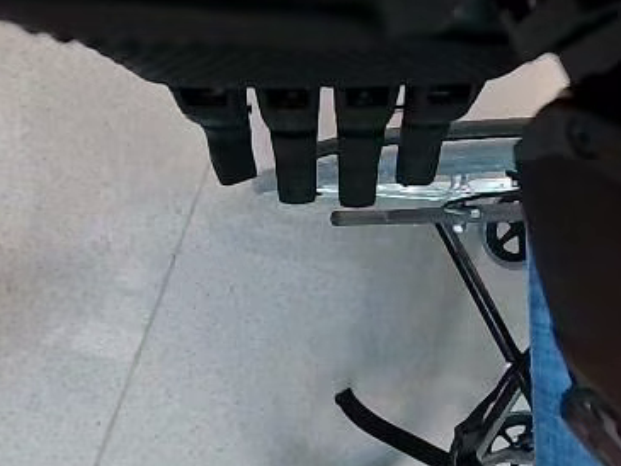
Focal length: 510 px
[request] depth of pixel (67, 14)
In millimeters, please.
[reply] 62 mm
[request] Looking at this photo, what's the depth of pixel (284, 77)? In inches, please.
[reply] 3.4 in
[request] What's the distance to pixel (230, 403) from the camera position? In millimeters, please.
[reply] 663 mm
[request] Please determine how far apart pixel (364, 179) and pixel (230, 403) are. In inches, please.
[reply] 22.0 in
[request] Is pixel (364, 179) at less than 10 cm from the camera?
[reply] no
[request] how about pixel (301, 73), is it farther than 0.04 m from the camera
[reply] yes
